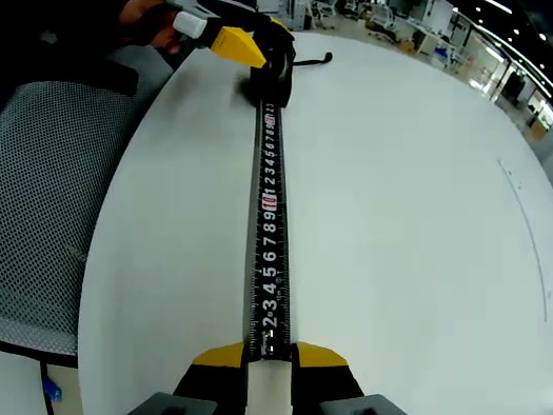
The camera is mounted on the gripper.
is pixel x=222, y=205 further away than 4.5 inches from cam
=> yes
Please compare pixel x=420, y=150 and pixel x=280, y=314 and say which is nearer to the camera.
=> pixel x=280, y=314
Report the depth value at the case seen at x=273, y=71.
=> 8.3 inches
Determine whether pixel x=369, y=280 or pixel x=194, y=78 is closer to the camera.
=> pixel x=369, y=280
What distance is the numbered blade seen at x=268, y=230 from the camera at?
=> 5.7 inches
